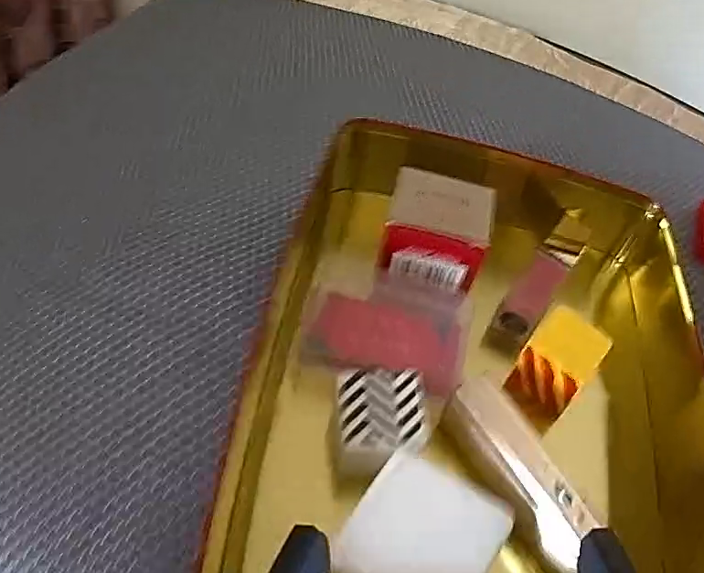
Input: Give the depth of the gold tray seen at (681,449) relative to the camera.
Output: Estimated at 199 millimetres.
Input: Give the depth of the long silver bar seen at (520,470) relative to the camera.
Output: Estimated at 188 millimetres.
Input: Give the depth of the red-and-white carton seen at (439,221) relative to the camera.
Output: Estimated at 241 millimetres.
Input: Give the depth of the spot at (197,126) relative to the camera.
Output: Estimated at 350 millimetres.
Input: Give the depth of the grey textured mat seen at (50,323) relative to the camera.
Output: Estimated at 245 millimetres.
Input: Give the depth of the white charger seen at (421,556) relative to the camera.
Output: Estimated at 163 millimetres.
